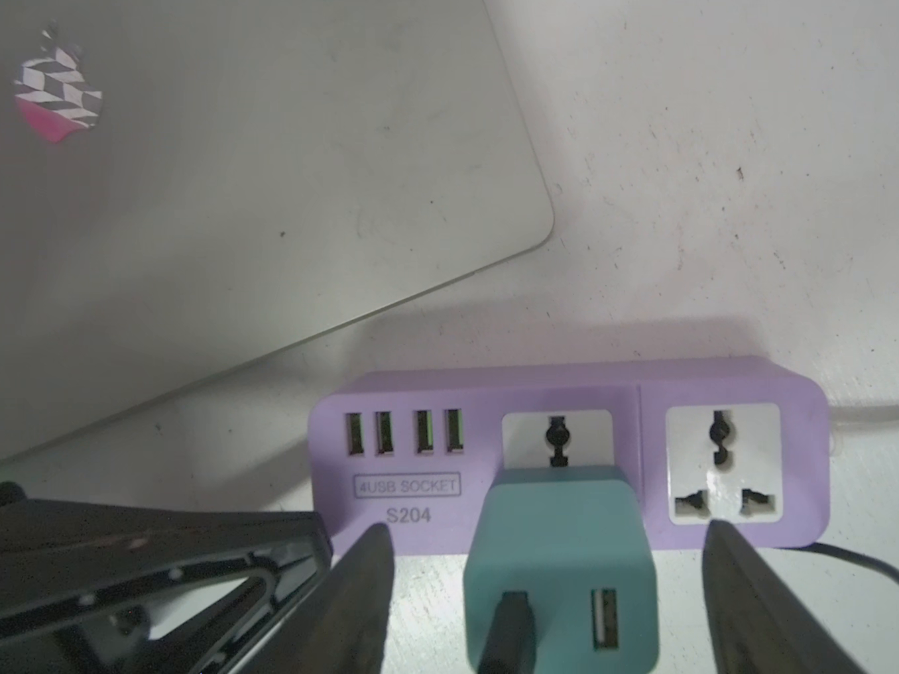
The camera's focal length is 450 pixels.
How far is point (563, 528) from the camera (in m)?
0.10
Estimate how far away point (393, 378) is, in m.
0.15
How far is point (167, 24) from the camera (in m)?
0.15
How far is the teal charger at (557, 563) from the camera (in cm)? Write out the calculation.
True span ≈ 3.9 cm
Edge pixels: (465, 563), (654, 563)
Span in pixels = 654 - 465 = 189 px
Depth = focal length · true span / span in pixels = 450 · 3.9 / 189 = 9.3 cm
